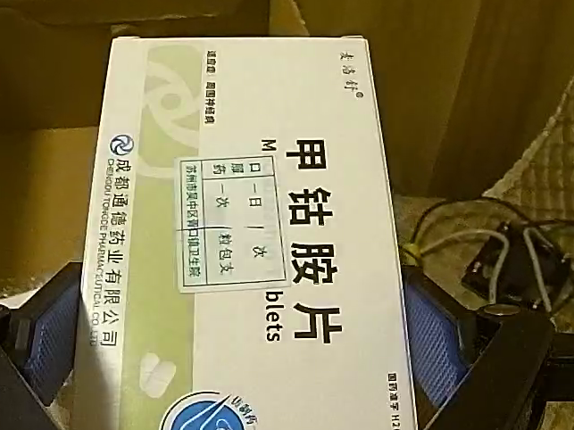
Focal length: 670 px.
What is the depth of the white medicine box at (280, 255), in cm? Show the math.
Actual span ≈ 6.2 cm
Edge pixels: (84, 252), (397, 258)
Span in the image = sqrt((397 - 84)^2 + (258 - 252)^2) = 313 px
Depth = focal length * actual span / span in the image = 670 * 6.2 / 313 = 13.3 cm
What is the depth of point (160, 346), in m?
0.117
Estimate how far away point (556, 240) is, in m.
0.772
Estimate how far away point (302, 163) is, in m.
0.141
